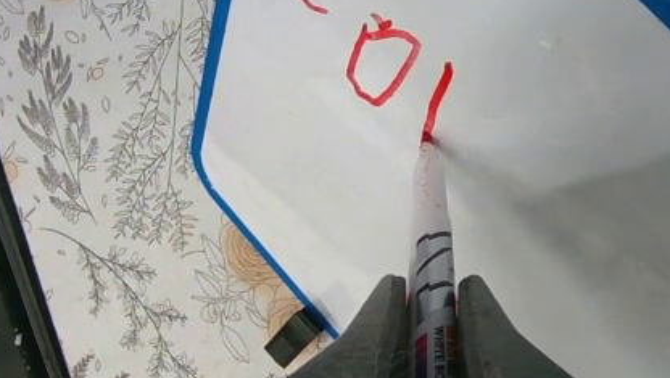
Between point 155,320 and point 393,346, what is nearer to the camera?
point 393,346

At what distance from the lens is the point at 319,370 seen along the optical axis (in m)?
0.093

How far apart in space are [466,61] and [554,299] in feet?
0.233

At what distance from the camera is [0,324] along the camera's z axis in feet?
1.202

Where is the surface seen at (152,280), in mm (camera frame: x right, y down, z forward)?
(-85, 44, 348)

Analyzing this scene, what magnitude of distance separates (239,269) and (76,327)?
87 mm

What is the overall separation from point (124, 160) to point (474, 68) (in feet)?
0.764

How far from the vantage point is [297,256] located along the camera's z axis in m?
0.290

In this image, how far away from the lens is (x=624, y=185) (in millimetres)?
150

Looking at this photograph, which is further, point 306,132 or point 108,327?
point 108,327

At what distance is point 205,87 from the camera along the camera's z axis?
0.269m

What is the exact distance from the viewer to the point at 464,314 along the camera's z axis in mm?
115

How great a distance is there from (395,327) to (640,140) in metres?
0.071

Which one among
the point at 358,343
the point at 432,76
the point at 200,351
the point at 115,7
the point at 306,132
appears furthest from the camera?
the point at 115,7

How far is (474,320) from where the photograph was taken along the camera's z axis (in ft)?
0.361

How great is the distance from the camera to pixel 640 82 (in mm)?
135

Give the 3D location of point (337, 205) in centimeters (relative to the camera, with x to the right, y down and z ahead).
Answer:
(0.2, 0.6, 24.5)

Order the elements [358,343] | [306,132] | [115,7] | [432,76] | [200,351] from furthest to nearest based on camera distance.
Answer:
[115,7] → [200,351] → [306,132] → [432,76] → [358,343]

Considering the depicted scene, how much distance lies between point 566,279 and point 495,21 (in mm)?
72

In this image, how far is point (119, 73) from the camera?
36.1 cm

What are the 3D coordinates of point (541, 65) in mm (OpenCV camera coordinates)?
(46, -28, 151)

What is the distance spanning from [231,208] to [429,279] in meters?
0.179

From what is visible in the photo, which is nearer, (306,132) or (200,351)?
(306,132)
